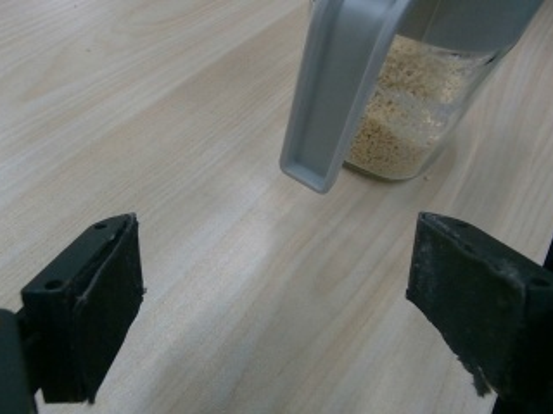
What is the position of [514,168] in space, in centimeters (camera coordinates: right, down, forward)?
(11.8, -1.9, 19.6)

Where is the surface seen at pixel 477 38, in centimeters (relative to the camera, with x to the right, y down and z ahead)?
(6.1, -5.1, 11.8)

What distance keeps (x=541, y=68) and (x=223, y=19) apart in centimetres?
20.7

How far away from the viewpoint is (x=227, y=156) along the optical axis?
17.7 centimetres

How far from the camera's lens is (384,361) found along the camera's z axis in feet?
0.433

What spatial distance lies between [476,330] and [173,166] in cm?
13.4

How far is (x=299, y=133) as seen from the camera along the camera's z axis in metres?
0.131

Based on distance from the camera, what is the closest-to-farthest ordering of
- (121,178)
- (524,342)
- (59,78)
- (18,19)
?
(524,342) < (121,178) < (59,78) < (18,19)

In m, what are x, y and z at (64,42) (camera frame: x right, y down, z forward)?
(-0.126, -0.099, 0.213)

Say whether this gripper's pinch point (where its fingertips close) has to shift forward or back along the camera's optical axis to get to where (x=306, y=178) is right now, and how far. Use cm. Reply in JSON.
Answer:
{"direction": "forward", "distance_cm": 2.5}

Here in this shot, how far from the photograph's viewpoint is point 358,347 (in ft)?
0.437

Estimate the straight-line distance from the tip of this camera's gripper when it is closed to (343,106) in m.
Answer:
0.043

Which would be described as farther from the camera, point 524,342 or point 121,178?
point 121,178

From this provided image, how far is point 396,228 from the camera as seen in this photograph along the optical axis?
0.541 ft

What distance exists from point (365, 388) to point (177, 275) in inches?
3.01

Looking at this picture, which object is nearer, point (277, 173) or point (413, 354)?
point (413, 354)

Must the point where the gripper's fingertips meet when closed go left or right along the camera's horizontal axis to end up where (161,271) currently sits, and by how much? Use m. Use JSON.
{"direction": "left", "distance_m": 0.044}

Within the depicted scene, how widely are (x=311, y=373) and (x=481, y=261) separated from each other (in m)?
0.074

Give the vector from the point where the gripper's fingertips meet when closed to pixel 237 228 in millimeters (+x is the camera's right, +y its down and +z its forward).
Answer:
(-17, 1, 41)

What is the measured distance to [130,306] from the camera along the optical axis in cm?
8.6

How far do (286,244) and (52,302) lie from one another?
0.338 feet

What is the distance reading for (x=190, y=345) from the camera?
12.6cm

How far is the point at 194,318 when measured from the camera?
131mm

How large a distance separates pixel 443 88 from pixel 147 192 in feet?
0.398

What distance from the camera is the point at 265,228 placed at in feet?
0.513

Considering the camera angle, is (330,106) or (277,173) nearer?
(330,106)

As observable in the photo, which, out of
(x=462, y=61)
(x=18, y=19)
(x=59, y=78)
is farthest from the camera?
(x=18, y=19)
